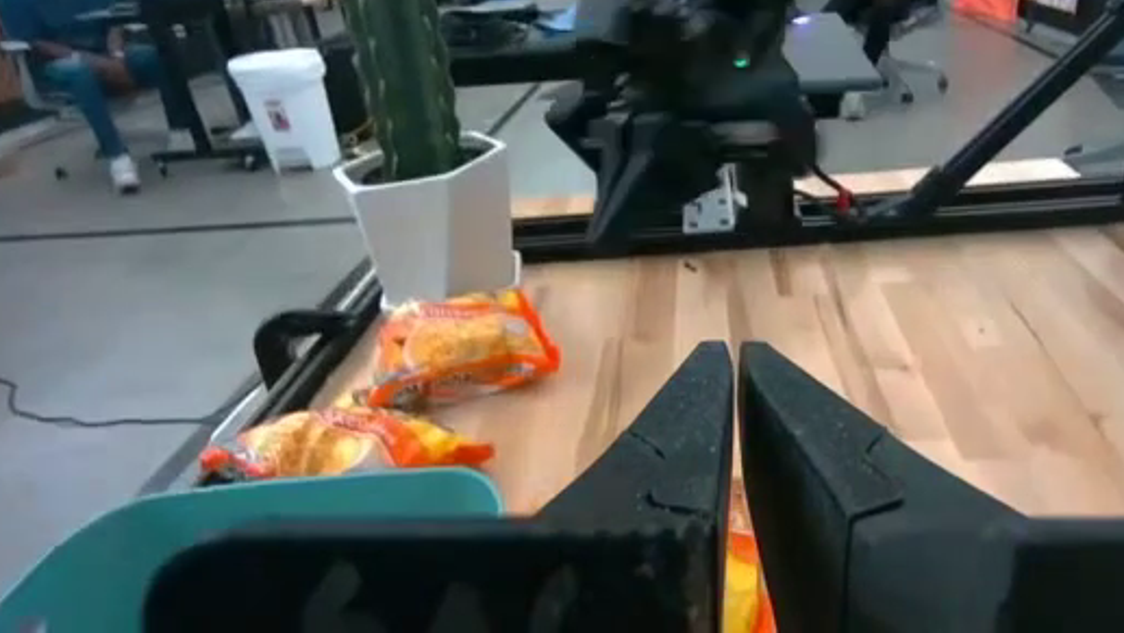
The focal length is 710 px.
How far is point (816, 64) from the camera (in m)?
1.07
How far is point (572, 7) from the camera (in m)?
1.15
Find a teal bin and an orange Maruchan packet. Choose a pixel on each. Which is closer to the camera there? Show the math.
Teal bin: at (81, 592), depth ≈ 31.1 cm
Orange Maruchan packet: at (331, 440), depth ≈ 41.7 cm
Compare the depths: 31.1 < 41.7
Closer to the camera: teal bin
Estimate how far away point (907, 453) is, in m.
0.07
